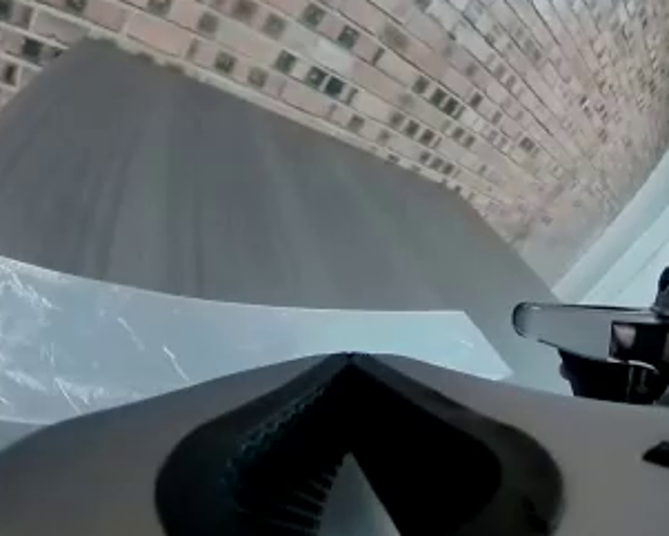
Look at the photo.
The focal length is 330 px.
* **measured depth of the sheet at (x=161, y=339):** 253 millimetres
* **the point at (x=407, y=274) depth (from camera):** 535 millimetres
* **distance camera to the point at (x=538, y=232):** 1739 millimetres
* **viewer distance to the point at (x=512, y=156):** 1139 millimetres
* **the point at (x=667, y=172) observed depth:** 1851 millimetres
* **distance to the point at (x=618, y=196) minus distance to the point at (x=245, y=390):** 1885 millimetres
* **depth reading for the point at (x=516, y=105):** 943 millimetres
